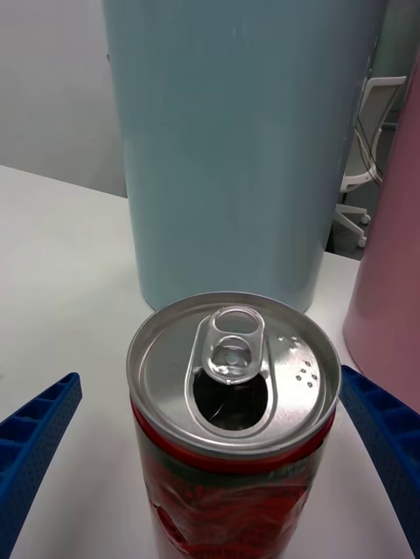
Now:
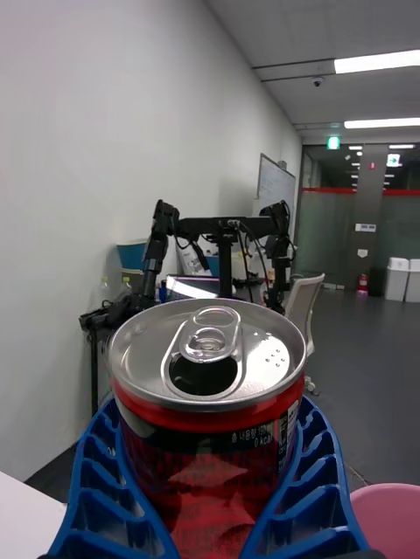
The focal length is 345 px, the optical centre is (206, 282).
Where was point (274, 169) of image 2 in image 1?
out of view
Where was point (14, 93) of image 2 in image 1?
out of view
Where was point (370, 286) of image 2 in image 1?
out of view
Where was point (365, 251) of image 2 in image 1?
out of view
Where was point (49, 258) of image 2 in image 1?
[77, 39]
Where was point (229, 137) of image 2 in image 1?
out of view
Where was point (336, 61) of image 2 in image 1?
out of view
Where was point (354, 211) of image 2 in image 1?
out of view
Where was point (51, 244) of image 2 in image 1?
[76, 18]
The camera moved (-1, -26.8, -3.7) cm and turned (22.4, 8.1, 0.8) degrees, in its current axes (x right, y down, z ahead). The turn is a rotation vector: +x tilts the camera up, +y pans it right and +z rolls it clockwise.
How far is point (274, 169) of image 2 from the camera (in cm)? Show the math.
In image 1: out of view, so can't triangulate
Depth by eye ~ 355.1 cm
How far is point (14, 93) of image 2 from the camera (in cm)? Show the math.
In image 1: out of view, so can't triangulate
Depth by eye ~ 127.7 cm
